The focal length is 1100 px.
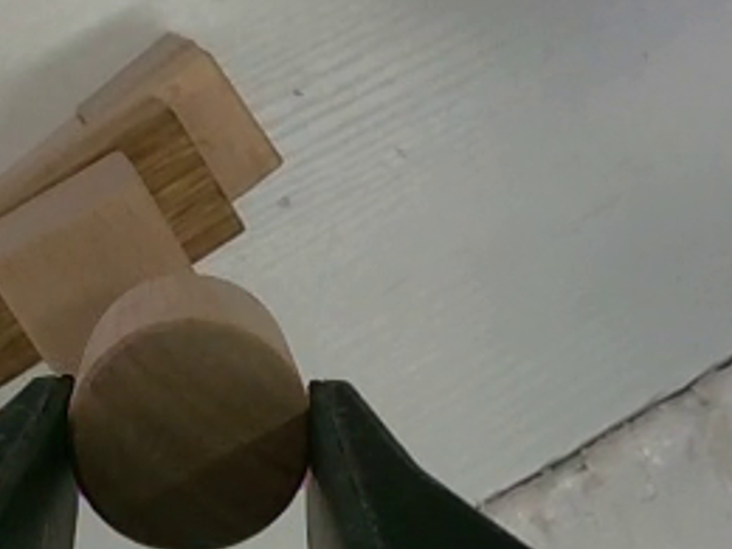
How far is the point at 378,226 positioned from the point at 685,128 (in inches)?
3.56

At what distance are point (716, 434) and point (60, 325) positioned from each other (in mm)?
230

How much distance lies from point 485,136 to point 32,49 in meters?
0.118

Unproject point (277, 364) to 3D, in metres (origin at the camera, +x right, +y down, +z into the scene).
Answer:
(-0.011, 0.011, 0.130)

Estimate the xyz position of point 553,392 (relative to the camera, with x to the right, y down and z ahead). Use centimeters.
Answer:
(5.3, 3.4, 32.3)

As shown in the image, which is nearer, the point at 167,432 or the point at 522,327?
the point at 167,432

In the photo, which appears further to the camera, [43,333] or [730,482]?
[730,482]

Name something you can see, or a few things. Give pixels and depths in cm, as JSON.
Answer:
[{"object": "round pale wooden block", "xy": [178, 434], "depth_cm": 12.9}]

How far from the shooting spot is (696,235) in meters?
0.322

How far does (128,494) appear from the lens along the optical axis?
13.0 cm

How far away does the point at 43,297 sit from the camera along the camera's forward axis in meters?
0.184

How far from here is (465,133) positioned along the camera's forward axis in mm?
291

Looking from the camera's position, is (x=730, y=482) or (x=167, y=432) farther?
(x=730, y=482)

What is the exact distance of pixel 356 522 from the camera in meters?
0.094

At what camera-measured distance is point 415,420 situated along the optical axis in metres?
0.311

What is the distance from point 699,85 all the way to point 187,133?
0.160 m

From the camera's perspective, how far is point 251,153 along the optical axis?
0.750 feet

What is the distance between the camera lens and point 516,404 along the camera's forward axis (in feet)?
1.050
